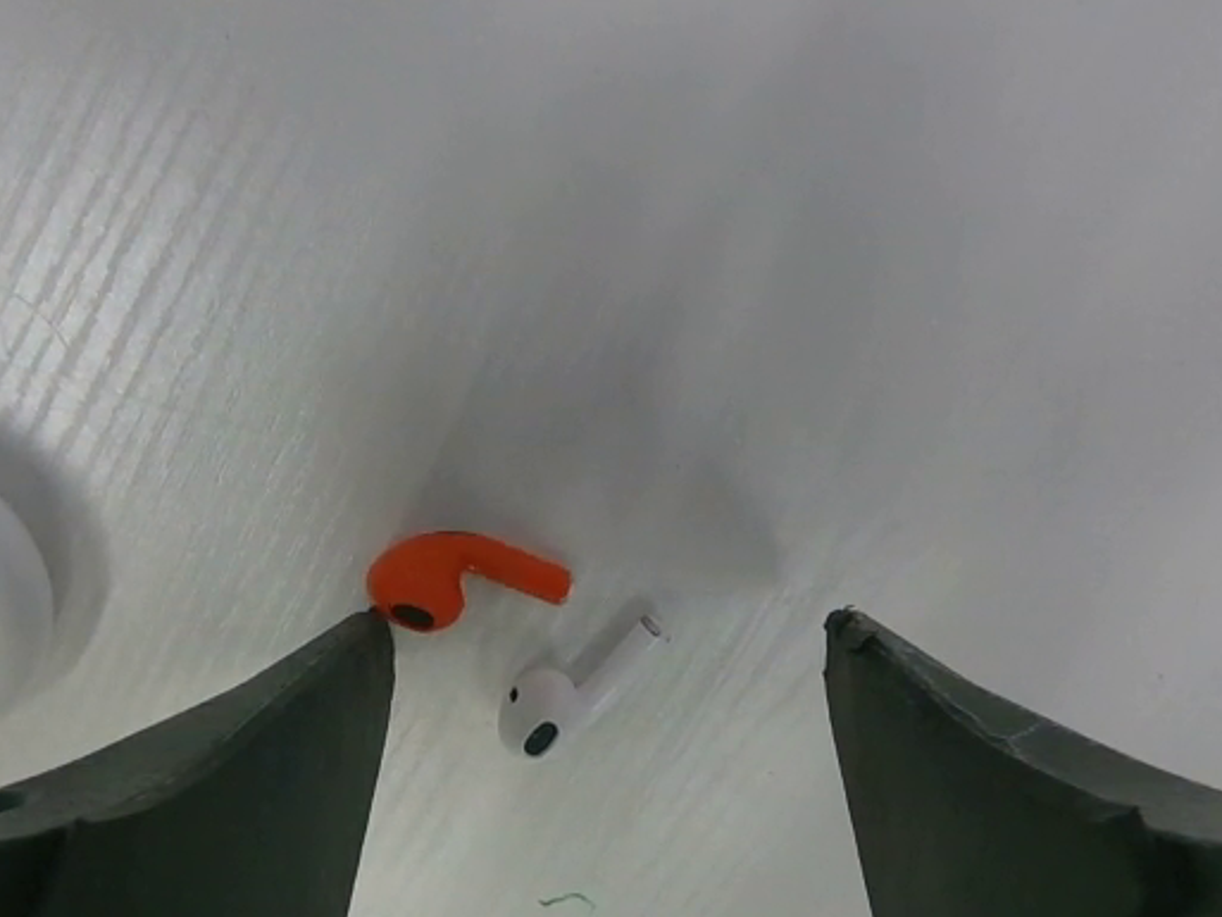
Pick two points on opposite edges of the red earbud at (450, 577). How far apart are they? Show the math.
Real size ≈ 2.7 cm
Edge pixels: (371, 595), (541, 557)
Apparent size = √((541 - 371)² + (595 - 557)²) = 174 px
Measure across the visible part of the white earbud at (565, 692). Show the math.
Real size ≈ 3.2 cm
Edge pixels: (500, 738), (658, 628)
Apparent size = √((658 - 500)² + (738 - 628)²) = 193 px
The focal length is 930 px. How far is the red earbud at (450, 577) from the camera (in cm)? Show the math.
Distance from the camera = focal length · real size / apparent size = 930 · 2.7 / 174 = 14.4 cm
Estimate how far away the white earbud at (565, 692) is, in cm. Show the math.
Distance from the camera = focal length · real size / apparent size = 930 · 3.2 / 193 = 15.4 cm
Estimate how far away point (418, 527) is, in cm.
14.8
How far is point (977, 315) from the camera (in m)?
0.153
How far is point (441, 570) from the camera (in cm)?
14.6
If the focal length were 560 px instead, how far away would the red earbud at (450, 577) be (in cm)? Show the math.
Distance from the camera = focal length · real size / apparent size = 560 · 2.7 / 174 = 8.7 cm
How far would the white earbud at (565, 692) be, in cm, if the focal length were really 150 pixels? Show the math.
Distance from the camera = focal length · real size / apparent size = 150 · 3.2 / 193 = 2.5 cm
